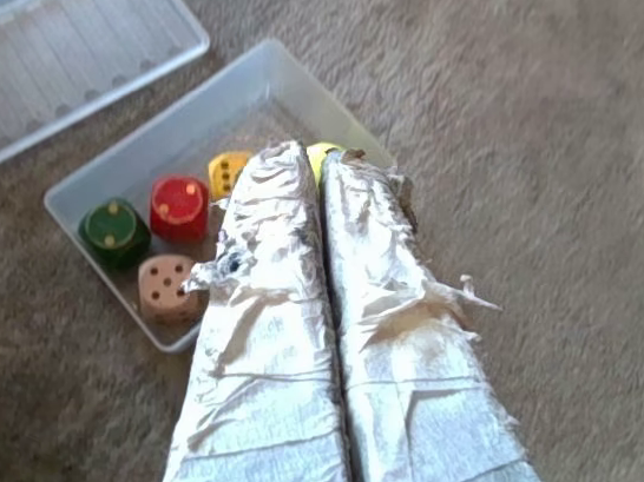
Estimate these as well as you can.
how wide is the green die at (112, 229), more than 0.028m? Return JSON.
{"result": true}

